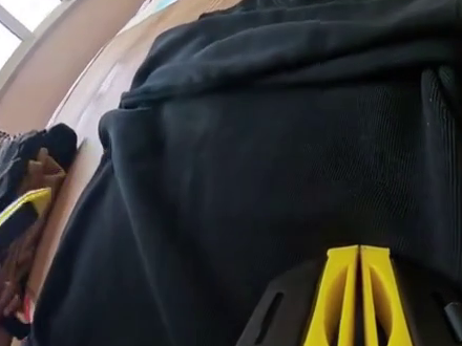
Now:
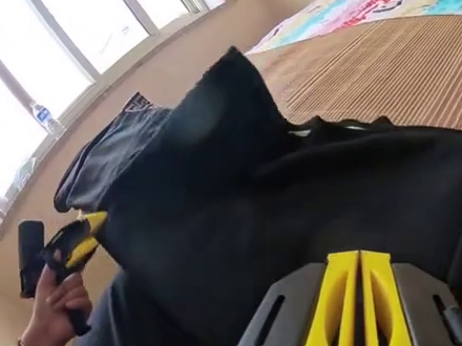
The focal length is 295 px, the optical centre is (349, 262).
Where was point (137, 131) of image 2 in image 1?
out of view
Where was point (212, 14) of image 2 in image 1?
out of view
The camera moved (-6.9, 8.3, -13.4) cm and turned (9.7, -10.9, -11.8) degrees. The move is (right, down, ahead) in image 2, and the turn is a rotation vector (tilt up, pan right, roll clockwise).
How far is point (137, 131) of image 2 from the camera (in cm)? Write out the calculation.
In image 1: out of view, so can't triangulate
Depth by eye ≈ 56.2 cm
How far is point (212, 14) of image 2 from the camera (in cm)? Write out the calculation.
In image 1: out of view, so can't triangulate
Depth by eye ≈ 144.8 cm
